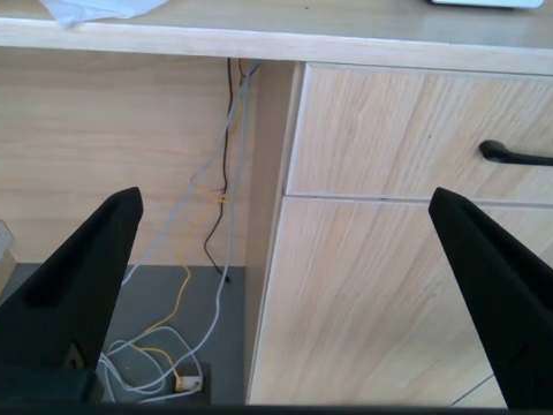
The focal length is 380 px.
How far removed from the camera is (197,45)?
257 mm

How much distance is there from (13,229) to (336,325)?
99.7 cm

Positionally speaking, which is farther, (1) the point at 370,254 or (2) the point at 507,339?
(1) the point at 370,254

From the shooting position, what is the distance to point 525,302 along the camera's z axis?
0.08 m

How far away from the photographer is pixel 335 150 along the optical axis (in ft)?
1.09

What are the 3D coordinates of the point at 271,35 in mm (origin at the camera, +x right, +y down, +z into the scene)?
(-3, -113, 251)

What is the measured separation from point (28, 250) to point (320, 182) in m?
1.13

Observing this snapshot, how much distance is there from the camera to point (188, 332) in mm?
1058

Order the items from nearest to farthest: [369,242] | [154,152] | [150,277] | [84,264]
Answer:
[84,264], [369,242], [154,152], [150,277]

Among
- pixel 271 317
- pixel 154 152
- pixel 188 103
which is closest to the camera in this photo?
pixel 271 317

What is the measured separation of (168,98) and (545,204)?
0.68 metres

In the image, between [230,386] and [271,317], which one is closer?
[271,317]

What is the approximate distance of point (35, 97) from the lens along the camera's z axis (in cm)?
78.0

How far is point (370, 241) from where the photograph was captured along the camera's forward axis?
1.456 feet

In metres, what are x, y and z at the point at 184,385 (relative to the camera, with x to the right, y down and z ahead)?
(-0.241, 0.472, 0.973)

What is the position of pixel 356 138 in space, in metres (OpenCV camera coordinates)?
(0.068, -0.057, 0.324)

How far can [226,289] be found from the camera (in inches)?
45.34

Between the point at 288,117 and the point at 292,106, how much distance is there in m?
0.01

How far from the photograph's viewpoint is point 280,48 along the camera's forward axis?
0.26 meters

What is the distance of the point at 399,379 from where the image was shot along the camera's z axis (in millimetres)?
711

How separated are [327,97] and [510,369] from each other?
0.24 metres

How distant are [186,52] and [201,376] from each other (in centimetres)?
93.3
